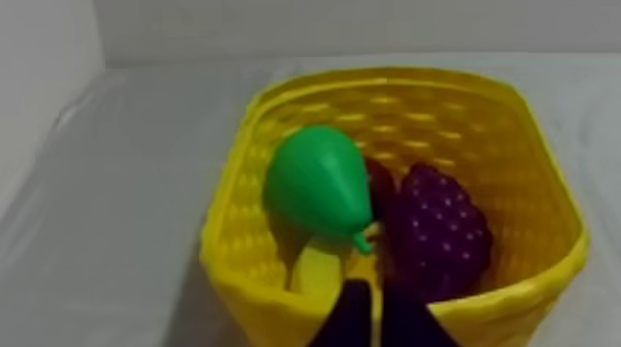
### Which of point (290, 262) or point (6, 161) is the shorter distance from the camera?
point (290, 262)

### Tell which is farther away: point (132, 182) or point (541, 12).
point (541, 12)

### How far is point (132, 182) away from point (213, 271), in inches?
10.8 inches

### Quick one: depth of point (57, 234), in inches?
17.9 inches

### Find the depth of point (213, 271). Measure in inches.
10.4 inches

### From this vantage point, how far off is point (232, 275), in inches?
10.2 inches

### What's the straight distance from point (541, 12) over to point (57, 234), in inches?
22.9 inches

